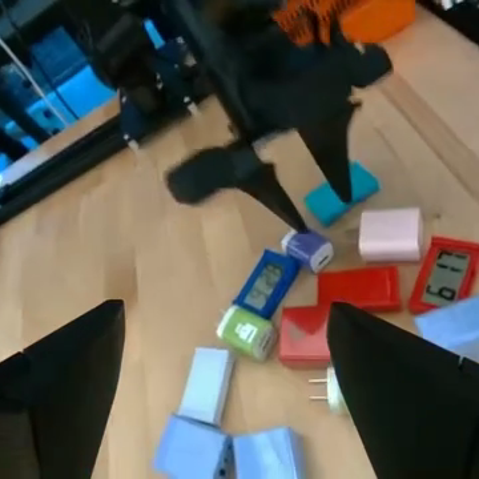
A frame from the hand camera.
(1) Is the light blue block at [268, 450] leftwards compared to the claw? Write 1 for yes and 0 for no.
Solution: 0
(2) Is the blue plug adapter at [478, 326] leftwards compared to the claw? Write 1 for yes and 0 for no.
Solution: 0
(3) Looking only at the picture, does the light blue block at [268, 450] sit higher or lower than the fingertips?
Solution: lower
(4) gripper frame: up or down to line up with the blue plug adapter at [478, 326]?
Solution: down
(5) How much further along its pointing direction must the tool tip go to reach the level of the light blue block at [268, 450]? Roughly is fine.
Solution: 14 centimetres
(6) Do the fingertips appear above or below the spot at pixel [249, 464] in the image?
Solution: above
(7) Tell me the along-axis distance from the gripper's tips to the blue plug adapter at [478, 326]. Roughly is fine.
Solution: 14 centimetres
